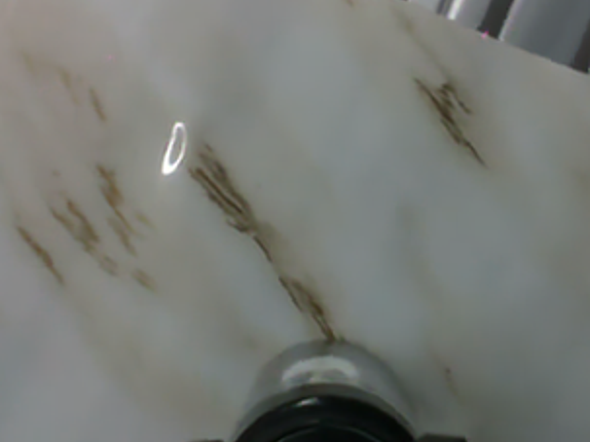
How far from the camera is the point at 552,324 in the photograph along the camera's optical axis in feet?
1.164

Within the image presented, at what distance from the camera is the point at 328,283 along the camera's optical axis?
358 millimetres

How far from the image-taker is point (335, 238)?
1.172 feet

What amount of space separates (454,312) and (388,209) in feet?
0.164

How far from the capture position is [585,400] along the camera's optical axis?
0.355 metres

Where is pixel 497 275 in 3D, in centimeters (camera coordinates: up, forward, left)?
(-2.2, 35.5, -8.3)

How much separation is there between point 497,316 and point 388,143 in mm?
84

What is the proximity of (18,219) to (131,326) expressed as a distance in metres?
0.063

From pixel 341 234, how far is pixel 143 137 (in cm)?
9.0

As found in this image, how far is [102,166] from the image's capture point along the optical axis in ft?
1.180

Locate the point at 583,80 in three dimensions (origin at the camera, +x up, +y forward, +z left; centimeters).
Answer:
(5.7, 35.4, -11.8)

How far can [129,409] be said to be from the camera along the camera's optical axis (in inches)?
14.25

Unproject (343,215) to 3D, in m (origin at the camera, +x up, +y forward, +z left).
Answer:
(0.002, 0.357, -0.020)

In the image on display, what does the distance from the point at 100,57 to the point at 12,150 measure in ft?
0.169

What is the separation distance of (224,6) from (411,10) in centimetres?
7.6

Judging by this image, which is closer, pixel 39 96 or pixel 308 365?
pixel 308 365

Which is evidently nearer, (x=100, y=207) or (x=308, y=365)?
(x=308, y=365)

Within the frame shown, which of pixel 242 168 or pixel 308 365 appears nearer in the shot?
pixel 308 365

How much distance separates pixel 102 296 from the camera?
1.185ft

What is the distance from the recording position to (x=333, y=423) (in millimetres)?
242

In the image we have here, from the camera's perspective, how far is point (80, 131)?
14.15 inches
